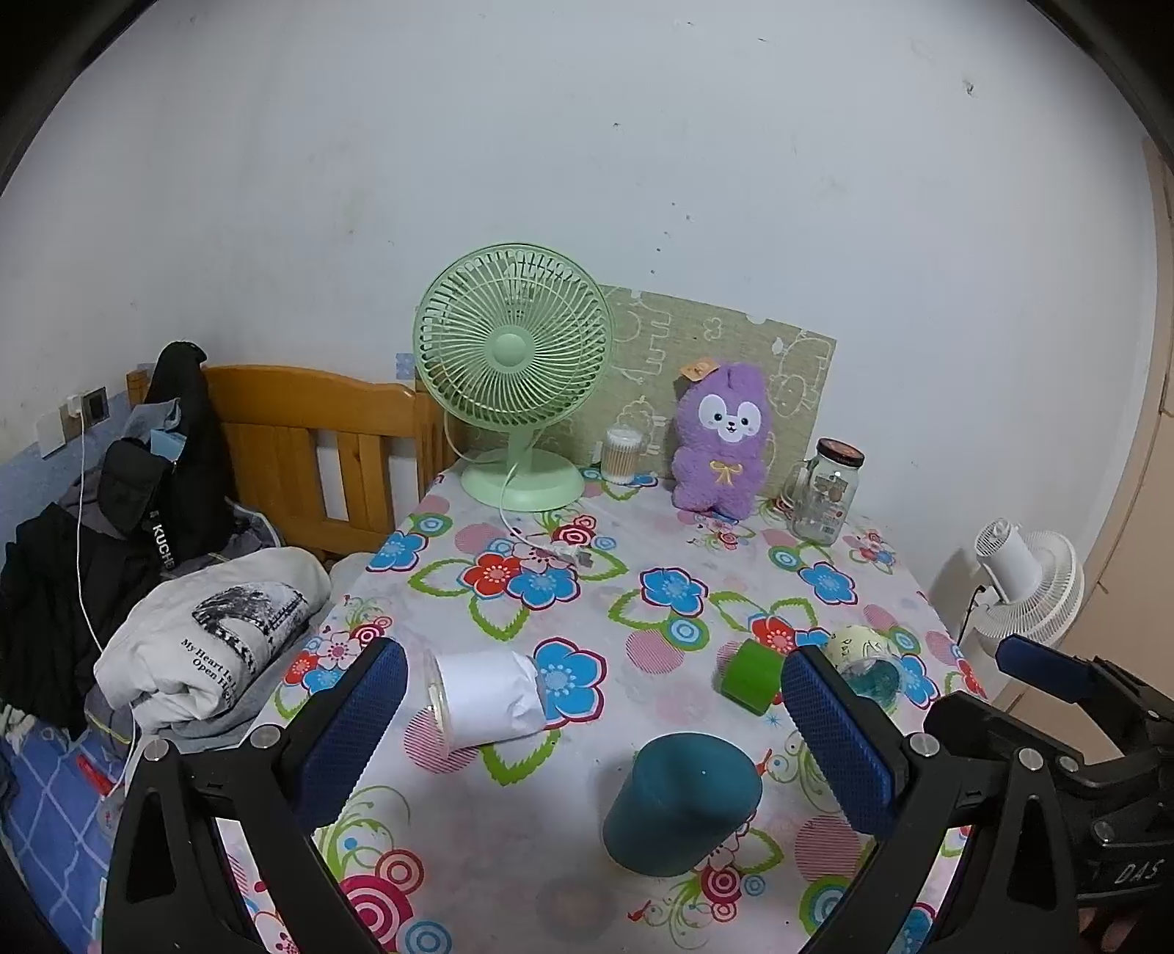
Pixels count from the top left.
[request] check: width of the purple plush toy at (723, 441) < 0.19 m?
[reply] yes
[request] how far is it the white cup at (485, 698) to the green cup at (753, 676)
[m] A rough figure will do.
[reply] approx. 0.21 m
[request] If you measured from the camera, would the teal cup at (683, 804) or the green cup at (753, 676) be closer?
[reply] the teal cup
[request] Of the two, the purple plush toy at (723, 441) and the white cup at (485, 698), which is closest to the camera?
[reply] the white cup
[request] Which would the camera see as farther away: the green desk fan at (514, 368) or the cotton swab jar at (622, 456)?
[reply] the cotton swab jar
